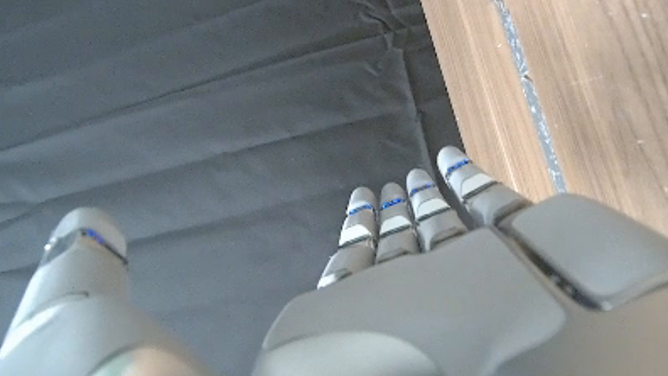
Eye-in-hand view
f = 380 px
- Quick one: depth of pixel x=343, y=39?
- Looks like 54.6 centimetres.
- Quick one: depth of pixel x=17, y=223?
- Looks like 61.3 centimetres.
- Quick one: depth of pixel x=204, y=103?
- Looks like 57.4 centimetres.
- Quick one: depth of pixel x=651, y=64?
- Looks like 13.3 centimetres.
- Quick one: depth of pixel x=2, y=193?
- Looks like 61.8 centimetres.
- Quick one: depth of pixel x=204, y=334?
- Looks like 56.2 centimetres.
